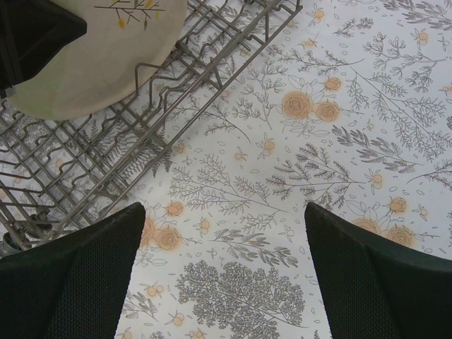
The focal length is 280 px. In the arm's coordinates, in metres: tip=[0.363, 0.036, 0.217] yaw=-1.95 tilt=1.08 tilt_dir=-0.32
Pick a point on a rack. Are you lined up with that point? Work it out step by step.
Rack: pixel (68, 172)
Where the gripper would land if lowered straight down: (243, 221)
Error right in the image: about -0.243 m
Error up in the image: about 0.067 m
Image right, in the arm's axes = (cos(yaw), sin(yaw)) = (cos(-1.95), sin(-1.95)) = (-0.370, -0.929)
Image up, in the arm's axes = (-sin(yaw), cos(yaw)) = (0.929, -0.370)
Move = error right * image right + error up * image up = -0.243 * (-0.370, -0.929) + 0.067 * (0.929, -0.370) = (0.152, 0.201) m
Goal = tip + move = (0.363, 0.036) + (0.152, 0.201) = (0.515, 0.237) m
Distance to move = sqrt(0.152^2 + 0.201^2) = 0.252 m
Lined up (within 0.02 m)? 0.252 >= 0.02, so no
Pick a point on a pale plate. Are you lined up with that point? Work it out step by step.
Pale plate: pixel (90, 75)
Where the gripper would land if lowered straight down: (243, 221)
Error right in the image: about -0.162 m
Error up in the image: about 0.155 m
Image right, in the arm's axes = (cos(yaw), sin(yaw)) = (cos(-1.95), sin(-1.95)) = (-0.370, -0.929)
Image up, in the arm's axes = (-sin(yaw), cos(yaw)) = (0.929, -0.370)
Move = error right * image right + error up * image up = -0.162 * (-0.370, -0.929) + 0.155 * (0.929, -0.370) = (0.204, 0.093) m
Goal = tip + move = (0.363, 0.036) + (0.204, 0.093) = (0.567, 0.129) m
Distance to move = sqrt(0.204^2 + 0.093^2) = 0.224 m
Lined up (within 0.02 m)? 0.224 >= 0.02, so no
